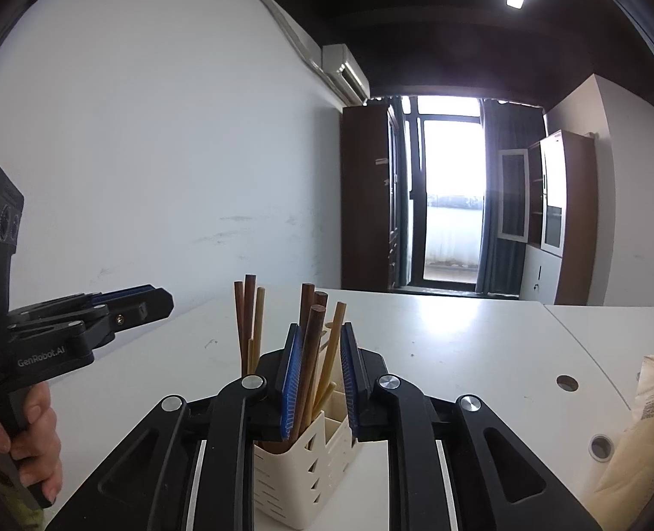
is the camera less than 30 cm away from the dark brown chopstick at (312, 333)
Yes

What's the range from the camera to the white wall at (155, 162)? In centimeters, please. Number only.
60.1

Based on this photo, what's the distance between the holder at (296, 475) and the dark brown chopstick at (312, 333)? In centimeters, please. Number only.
11.3

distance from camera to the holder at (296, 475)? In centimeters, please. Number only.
13.6

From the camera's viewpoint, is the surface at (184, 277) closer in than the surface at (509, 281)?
Yes

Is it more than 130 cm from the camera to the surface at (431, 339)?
No

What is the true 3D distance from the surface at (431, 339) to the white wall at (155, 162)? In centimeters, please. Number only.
86.8

